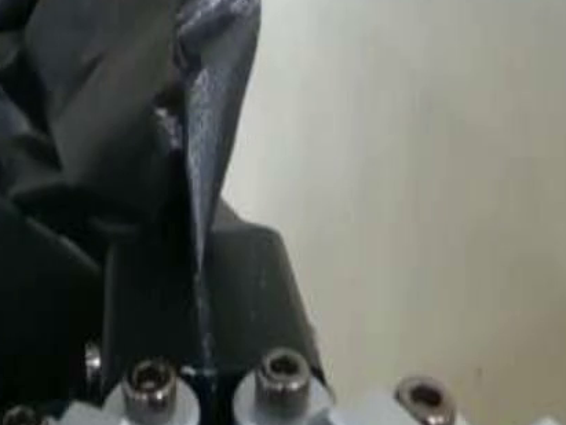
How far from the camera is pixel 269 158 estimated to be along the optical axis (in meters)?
0.268

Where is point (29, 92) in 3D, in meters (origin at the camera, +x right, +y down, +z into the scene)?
(-0.055, -0.019, 0.137)

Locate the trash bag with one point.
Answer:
(51, 175)

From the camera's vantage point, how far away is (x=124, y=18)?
0.130m

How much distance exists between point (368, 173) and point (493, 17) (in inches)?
2.51

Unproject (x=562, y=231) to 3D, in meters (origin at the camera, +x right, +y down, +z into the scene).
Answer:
(0.090, 0.004, 0.247)

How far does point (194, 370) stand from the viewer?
0.322ft

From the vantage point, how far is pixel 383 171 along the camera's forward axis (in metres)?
0.267

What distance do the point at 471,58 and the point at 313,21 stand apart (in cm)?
5.2

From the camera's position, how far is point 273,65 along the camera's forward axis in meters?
0.250

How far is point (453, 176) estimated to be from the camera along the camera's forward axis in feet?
0.850

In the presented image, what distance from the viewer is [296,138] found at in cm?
26.4

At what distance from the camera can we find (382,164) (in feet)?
0.871

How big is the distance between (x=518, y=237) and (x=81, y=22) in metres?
0.177
